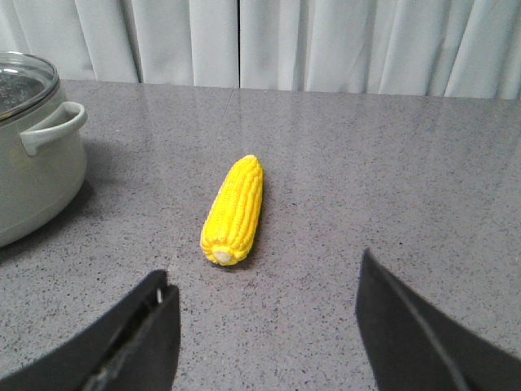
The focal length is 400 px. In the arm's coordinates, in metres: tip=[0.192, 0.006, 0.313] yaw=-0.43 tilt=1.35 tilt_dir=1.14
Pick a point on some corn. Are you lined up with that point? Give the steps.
Corn: at (230, 224)
Going straight down, the gripper lands: below the image
Offset right in the image ≈ -0.032 m
Offset up in the image ≈ 0.221 m
Image right, in the arm's axes = (cos(yaw), sin(yaw)) = (cos(-0.43), sin(-0.43)) = (0.909, -0.417)
Image up, in the arm's axes = (-sin(yaw), cos(yaw)) = (0.417, 0.909)
Move = offset right × image right + offset up × image up = -0.032 × (0.909, -0.417) + 0.221 × (0.417, 0.909) = (0.063, 0.214) m
New position = tip + move = (0.192, 0.006) + (0.063, 0.214) = (0.255, 0.220) m
Length of the move = √(0.063² + 0.214²) = 0.223 m
Lined up (within 0.02 m)? 0.223 ≥ 0.02, so no
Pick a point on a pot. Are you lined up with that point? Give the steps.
Pot: at (42, 152)
Going straight down, the gripper lands: below the image
Offset right in the image ≈ -0.212 m
Offset up in the image ≈ 0.263 m
Image right, in the arm's axes = (cos(yaw), sin(yaw)) = (cos(-0.43), sin(-0.43)) = (0.909, -0.417)
Image up, in the arm's axes = (-sin(yaw), cos(yaw)) = (0.417, 0.909)
Move = offset right × image right + offset up × image up = -0.212 × (0.909, -0.417) + 0.263 × (0.417, 0.909) = (-0.083, 0.327) m
New position = tip + move = (0.192, 0.006) + (-0.083, 0.327) = (0.109, 0.333) m
Length of the move = √((-0.083)² + 0.327²) = 0.337 m
Lined up (within 0.02 m)? 0.337 ≥ 0.02, so no
